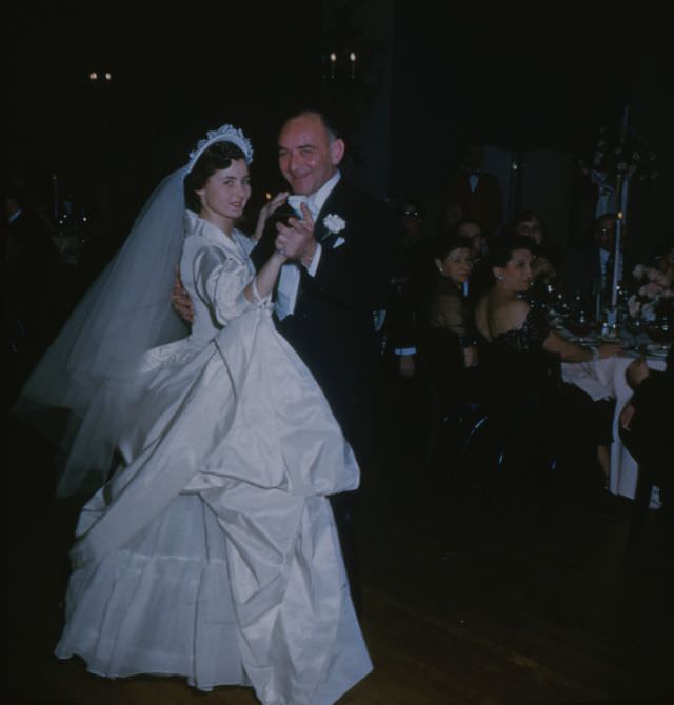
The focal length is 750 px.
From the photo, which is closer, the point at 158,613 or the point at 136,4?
the point at 158,613

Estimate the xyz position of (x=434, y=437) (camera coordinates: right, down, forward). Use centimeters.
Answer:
(50, 44, 387)

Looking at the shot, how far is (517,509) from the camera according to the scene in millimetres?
3541

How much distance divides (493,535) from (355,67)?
18.2 feet

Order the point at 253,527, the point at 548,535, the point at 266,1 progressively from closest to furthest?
1. the point at 253,527
2. the point at 548,535
3. the point at 266,1

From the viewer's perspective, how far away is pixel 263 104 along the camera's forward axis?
8070 millimetres

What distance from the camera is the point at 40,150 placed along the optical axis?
8.53 m

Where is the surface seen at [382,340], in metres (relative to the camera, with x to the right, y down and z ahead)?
(0.36, -0.10, 5.89)

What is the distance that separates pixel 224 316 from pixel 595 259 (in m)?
4.14

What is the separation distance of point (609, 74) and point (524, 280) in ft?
19.9

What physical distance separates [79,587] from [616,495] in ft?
8.54

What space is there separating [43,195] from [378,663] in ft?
22.6

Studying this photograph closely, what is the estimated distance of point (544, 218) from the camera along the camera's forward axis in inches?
346

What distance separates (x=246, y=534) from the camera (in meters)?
2.01

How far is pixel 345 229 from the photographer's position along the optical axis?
2.24 m

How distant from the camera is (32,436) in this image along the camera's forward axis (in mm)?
4578

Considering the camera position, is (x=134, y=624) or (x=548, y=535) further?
(x=548, y=535)

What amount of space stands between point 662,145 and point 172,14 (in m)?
5.57

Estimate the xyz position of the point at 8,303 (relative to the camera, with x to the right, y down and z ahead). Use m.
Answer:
(-2.33, -0.35, 5.33)

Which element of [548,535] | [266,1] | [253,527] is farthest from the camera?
[266,1]

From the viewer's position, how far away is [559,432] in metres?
3.48

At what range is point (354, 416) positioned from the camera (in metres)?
2.34

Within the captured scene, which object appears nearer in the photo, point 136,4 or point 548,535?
point 548,535
